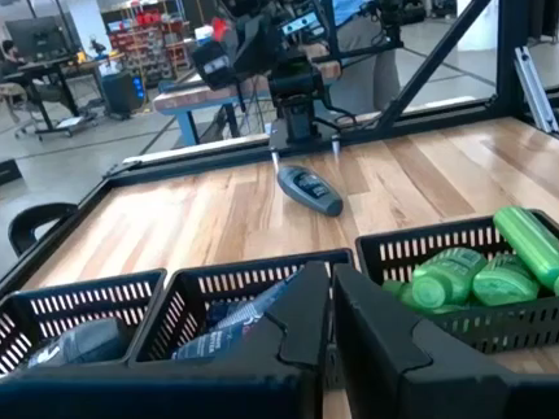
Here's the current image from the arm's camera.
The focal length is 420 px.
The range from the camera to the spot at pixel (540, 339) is 11.0 in.
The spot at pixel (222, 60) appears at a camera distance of 22.2 in.
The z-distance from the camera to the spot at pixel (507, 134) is 26.3 in.
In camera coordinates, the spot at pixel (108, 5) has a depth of 166.9 in.
